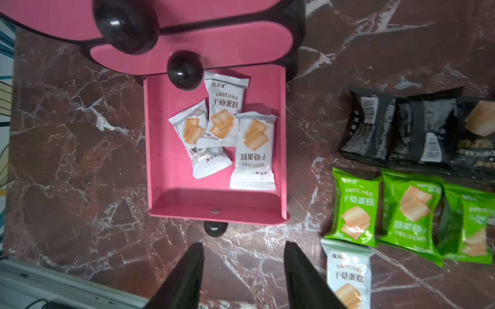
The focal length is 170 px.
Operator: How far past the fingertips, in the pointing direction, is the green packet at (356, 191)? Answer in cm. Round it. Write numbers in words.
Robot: Nine centimetres.
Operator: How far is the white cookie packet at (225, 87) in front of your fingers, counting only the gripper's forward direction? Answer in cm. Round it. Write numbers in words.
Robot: Sixteen centimetres.
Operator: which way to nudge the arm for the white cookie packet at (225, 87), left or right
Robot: Left.
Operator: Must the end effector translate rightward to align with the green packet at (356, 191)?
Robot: Yes.
